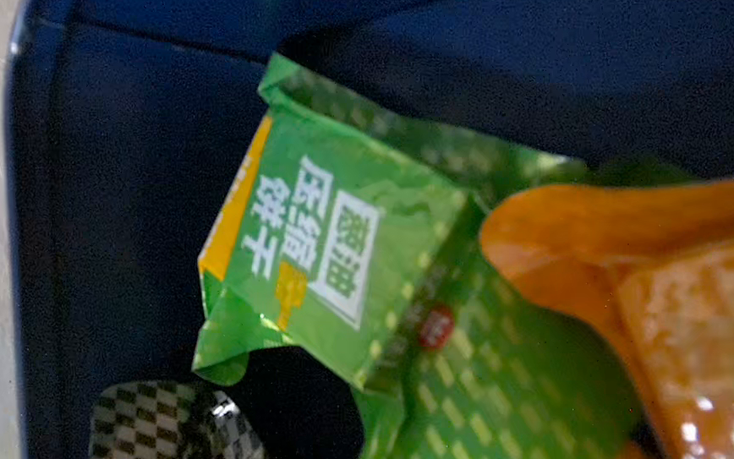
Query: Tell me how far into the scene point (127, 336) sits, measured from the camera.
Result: 106 millimeters or so.
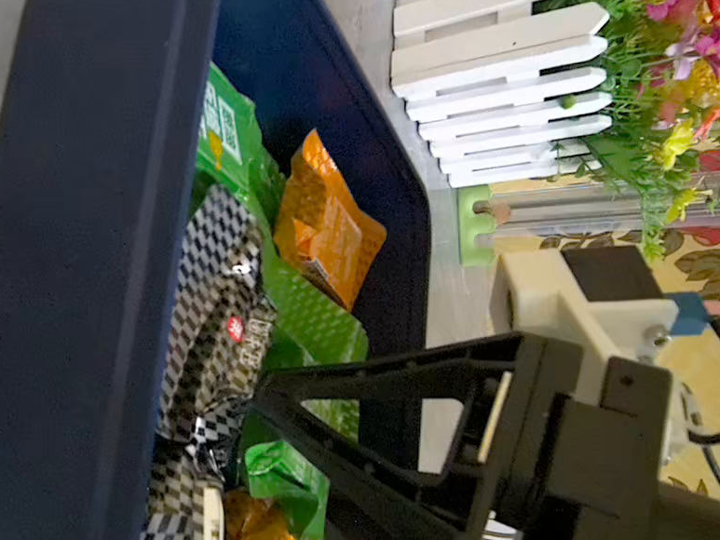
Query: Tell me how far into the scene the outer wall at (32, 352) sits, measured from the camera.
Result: 112 millimeters or so.
